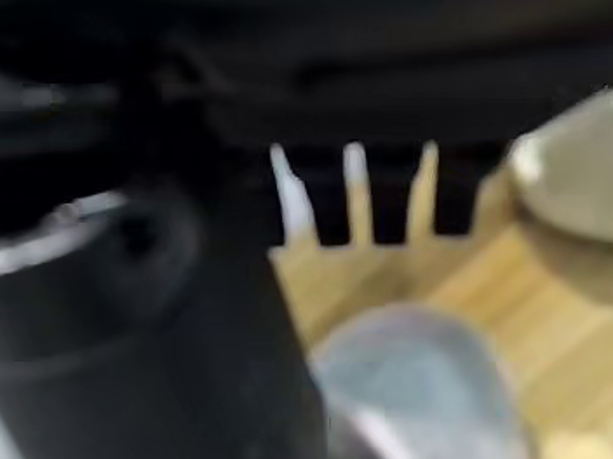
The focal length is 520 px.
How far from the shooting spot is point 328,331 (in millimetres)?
218

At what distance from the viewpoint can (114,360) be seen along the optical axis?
0.056 meters

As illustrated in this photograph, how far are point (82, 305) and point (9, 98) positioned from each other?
21 mm

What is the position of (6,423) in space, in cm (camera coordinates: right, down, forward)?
(-3.1, 2.0, 6.0)

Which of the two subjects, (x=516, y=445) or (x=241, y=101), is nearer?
(x=241, y=101)

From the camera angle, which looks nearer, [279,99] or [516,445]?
[279,99]

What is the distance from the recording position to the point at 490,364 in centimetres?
15.9

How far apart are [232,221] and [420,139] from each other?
25 millimetres

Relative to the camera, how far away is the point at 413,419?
5.34 inches

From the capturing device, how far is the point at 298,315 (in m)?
0.221

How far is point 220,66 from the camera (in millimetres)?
53

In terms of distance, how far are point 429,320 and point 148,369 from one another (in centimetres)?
13.9

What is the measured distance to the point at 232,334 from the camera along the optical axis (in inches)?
2.45

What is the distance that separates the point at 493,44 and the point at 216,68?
0.027 metres

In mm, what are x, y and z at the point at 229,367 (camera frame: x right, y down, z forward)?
(-9, 16, 63)

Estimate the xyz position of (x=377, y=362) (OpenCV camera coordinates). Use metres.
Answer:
(0.021, 0.039, 0.151)

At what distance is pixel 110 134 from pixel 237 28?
0.017 meters

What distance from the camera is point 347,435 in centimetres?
12.9

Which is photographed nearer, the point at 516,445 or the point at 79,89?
the point at 79,89

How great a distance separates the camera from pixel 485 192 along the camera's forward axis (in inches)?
8.02

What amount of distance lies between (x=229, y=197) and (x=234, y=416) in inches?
1.03
